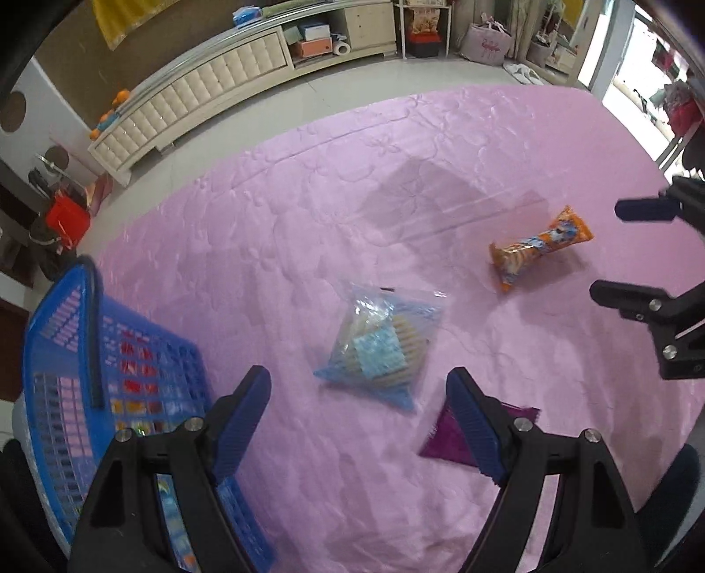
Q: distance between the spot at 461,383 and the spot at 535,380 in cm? 10.9 centimetres
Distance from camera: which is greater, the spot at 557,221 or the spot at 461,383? The spot at 557,221
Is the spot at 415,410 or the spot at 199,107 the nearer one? The spot at 415,410
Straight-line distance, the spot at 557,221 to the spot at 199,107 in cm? 145.5 centimetres
